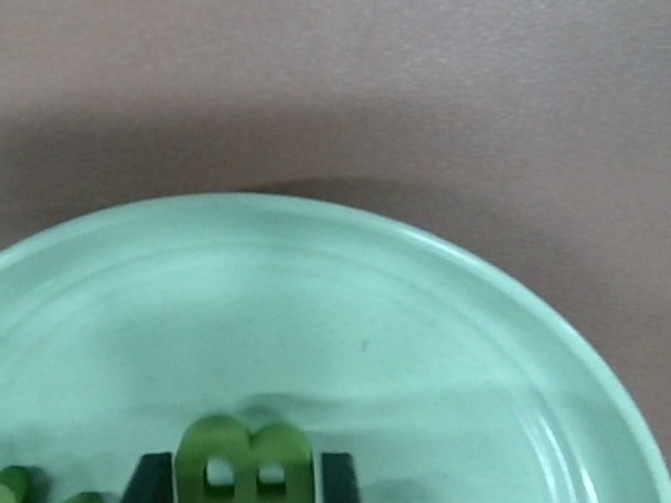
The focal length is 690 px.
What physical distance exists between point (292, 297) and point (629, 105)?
88mm

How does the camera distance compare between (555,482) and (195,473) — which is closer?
(195,473)

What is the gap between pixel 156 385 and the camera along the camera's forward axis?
166mm

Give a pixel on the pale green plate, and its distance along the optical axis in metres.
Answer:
[251, 292], 0.161 metres

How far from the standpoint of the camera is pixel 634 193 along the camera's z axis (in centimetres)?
16.2

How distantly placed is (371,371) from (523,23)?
87 mm

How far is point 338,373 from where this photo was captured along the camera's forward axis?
16.7 centimetres

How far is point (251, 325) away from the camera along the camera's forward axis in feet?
0.536

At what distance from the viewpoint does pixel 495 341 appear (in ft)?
0.525

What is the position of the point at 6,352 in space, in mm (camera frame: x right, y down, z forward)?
(-79, 24, 158)

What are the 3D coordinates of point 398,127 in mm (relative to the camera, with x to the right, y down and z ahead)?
(14, -28, 157)

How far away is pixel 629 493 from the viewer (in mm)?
158

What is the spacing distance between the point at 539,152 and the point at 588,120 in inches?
0.51

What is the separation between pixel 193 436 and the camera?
15.3 centimetres

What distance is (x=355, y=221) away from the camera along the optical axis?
0.136 metres

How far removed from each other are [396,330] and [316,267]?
0.025m
